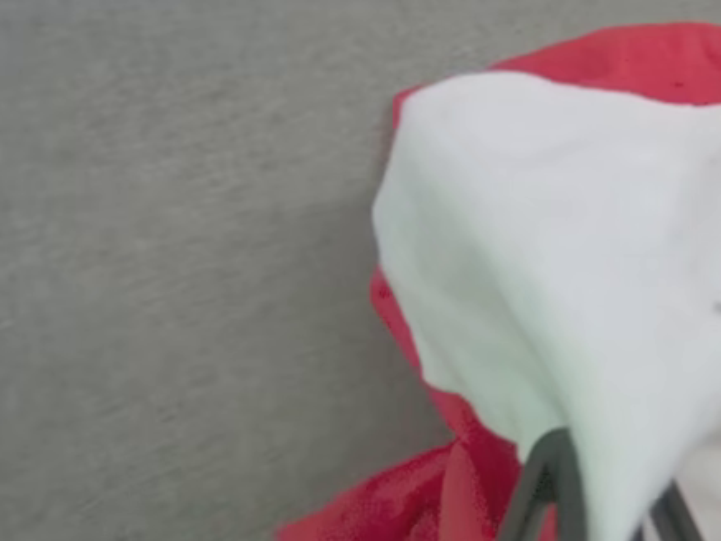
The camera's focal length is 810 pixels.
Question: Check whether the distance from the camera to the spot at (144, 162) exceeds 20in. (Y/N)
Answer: N

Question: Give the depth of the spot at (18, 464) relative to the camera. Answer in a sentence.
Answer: Looking through the camera, the spot at (18, 464) is about 0.201m away.

